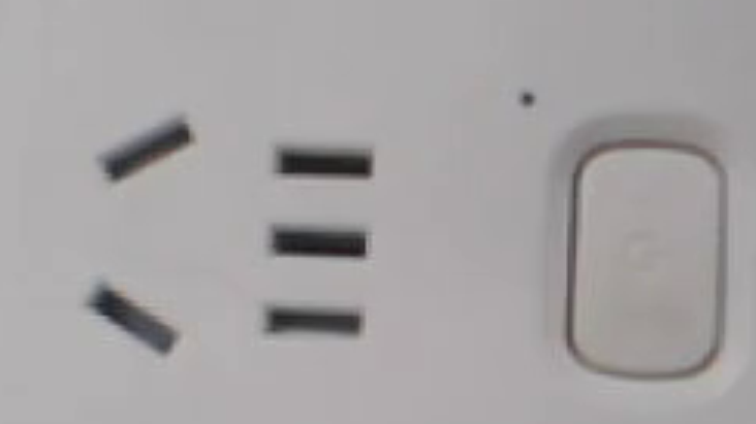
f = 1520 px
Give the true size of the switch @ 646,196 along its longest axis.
18 millimetres
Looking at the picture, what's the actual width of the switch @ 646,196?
11 millimetres
